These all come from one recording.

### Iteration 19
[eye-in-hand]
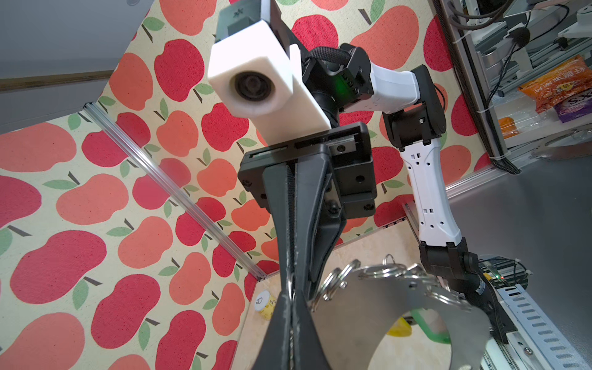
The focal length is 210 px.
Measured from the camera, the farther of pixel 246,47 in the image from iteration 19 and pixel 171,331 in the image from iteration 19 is pixel 171,331 in the image from iteration 19.

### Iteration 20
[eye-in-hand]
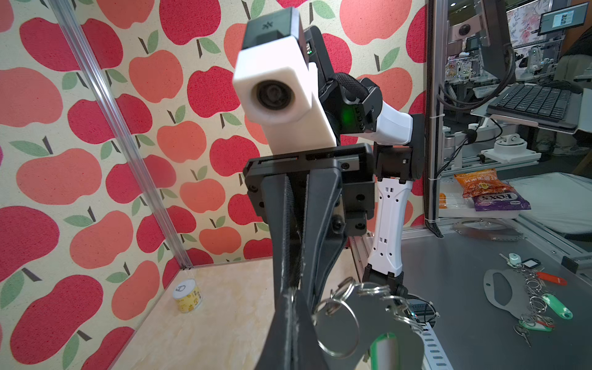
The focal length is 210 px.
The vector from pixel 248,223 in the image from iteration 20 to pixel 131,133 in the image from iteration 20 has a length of 20.5 inches.
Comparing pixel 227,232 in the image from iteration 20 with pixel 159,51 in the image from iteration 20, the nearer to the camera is pixel 159,51 in the image from iteration 20.
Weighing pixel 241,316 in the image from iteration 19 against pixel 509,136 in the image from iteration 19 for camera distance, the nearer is pixel 509,136 in the image from iteration 19.
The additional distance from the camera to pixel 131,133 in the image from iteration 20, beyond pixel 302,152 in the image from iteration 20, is 23.1 inches.
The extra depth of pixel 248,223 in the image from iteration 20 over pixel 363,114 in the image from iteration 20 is 23.8 inches.
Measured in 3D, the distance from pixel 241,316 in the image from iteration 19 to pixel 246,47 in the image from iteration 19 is 39.9 inches.
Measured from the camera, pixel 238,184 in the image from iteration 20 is 30.8 inches away.
